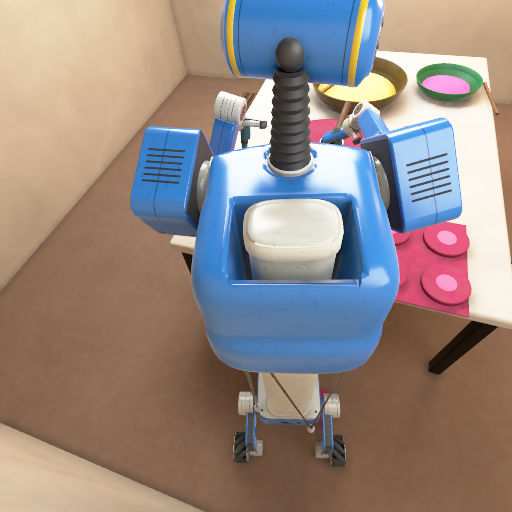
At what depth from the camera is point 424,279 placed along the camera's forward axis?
1141 mm

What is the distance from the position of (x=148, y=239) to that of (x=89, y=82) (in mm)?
1249

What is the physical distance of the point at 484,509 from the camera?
1338 mm

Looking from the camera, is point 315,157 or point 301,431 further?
point 301,431

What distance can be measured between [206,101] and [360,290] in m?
3.29

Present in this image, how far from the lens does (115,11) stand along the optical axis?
252.9 cm

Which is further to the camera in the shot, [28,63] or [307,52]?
[28,63]

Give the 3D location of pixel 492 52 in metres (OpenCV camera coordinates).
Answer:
(1.858, -1.598, 2.645)

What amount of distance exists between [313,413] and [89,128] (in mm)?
2482

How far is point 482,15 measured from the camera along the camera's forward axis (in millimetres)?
2490

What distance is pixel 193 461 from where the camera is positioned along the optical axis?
1.51 m

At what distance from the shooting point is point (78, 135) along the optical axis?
8.038 feet

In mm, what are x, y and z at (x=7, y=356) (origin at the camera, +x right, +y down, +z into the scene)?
(-1380, 558, 1870)

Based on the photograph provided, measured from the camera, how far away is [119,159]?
284.2 cm

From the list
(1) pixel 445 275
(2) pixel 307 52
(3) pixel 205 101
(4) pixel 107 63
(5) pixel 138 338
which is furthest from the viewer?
(3) pixel 205 101

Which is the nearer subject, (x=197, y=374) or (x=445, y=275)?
(x=445, y=275)

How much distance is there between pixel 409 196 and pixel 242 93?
316.3 cm

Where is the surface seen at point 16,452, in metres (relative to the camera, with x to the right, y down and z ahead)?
(-0.733, 0.601, 1.030)

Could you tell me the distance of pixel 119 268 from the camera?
7.120 feet

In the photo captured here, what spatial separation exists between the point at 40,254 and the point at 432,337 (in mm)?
2483

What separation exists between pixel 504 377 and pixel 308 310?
1.68 meters

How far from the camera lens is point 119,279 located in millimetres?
2120

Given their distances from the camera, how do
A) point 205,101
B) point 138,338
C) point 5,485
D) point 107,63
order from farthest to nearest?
point 205,101
point 107,63
point 138,338
point 5,485
